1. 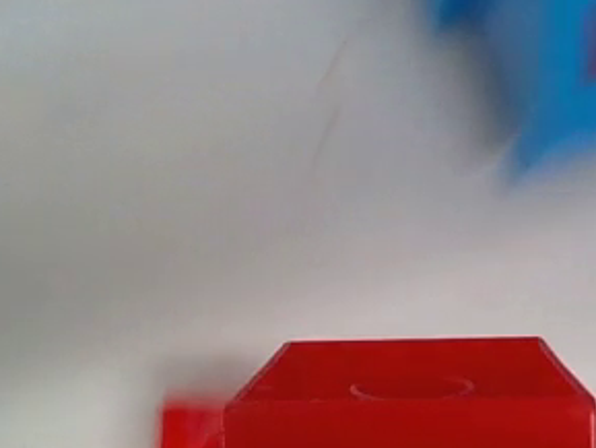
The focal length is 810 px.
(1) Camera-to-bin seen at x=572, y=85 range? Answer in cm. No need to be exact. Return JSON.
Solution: {"result_cm": 18}
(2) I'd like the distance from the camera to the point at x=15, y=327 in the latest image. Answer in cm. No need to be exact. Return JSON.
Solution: {"result_cm": 24}
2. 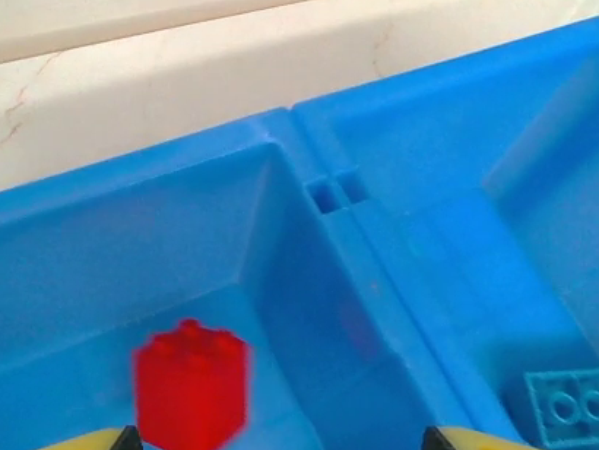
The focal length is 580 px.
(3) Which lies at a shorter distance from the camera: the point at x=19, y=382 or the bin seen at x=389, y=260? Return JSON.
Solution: {"result": "bin seen at x=389, y=260"}
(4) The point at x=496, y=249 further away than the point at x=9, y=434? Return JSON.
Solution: {"result": true}
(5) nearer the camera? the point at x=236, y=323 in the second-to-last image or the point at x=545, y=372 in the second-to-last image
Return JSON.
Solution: {"result": "point at x=545, y=372 in the second-to-last image"}
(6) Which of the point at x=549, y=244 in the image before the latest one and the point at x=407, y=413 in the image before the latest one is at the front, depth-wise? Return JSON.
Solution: {"result": "point at x=407, y=413 in the image before the latest one"}
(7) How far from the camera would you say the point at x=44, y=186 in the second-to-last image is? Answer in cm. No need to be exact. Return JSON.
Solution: {"result_cm": 25}
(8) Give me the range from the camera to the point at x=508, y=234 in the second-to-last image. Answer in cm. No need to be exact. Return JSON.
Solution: {"result_cm": 25}
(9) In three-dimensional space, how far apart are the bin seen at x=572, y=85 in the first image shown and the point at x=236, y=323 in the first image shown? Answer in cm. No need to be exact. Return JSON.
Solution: {"result_cm": 12}
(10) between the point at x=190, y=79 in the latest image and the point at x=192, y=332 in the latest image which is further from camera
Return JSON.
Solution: {"result": "point at x=190, y=79 in the latest image"}
